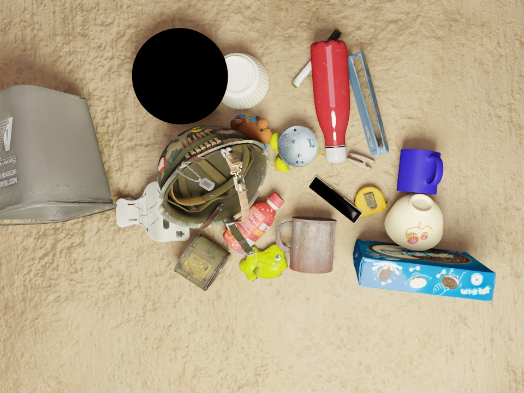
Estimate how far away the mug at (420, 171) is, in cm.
99.0
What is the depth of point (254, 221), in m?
0.982
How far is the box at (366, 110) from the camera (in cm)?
100.8
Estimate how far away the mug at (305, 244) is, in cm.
100.2
